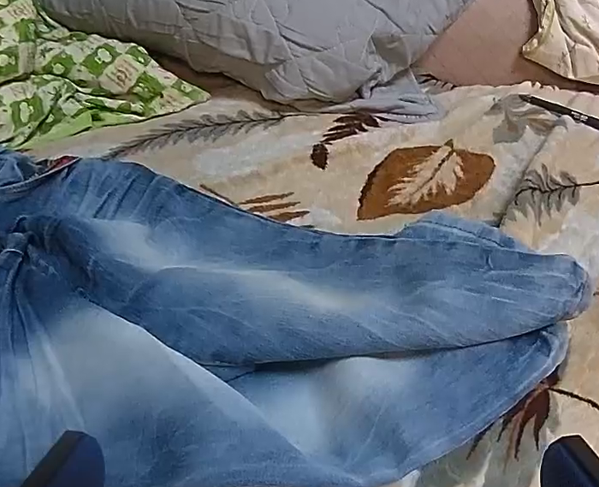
How far does the spot at pixel 238,471 sit from the spot at pixel 150,180, in mm?
290
What's the camera depth reading for the spot at pixel 150,180, in mm?
438
Check if the spot at pixel 238,471 is closer to camera than the spot at pixel 395,389. Reply YES or NO.
YES
Camera distance of the spot at pixel 172,407, in mm?
244
Are the camera and the spot at pixel 528,35 separated by more than 400 mm? Reply YES or NO.
YES
what depth is the spot at pixel 247,114 at
Answer in mm.
597
Along the viewing direction, how far away is the spot at pixel 275,379, in mm?
293
